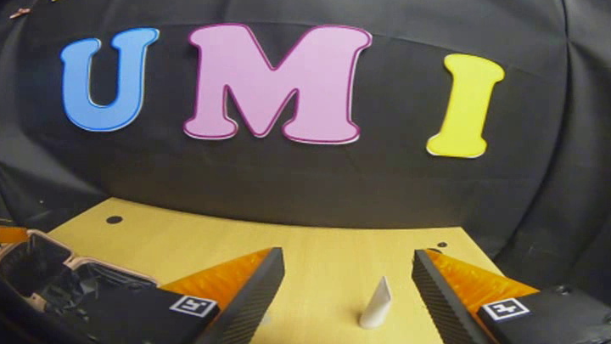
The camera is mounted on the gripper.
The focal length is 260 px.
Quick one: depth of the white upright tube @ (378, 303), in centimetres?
32.2 centimetres
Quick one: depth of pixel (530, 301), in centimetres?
5.2 centimetres
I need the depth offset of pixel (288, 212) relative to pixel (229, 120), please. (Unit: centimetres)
11.7 centimetres
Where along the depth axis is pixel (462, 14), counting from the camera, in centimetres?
38.9 centimetres
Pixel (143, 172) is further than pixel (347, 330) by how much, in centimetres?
26.1 centimetres
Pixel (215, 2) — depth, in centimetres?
41.1 centimetres
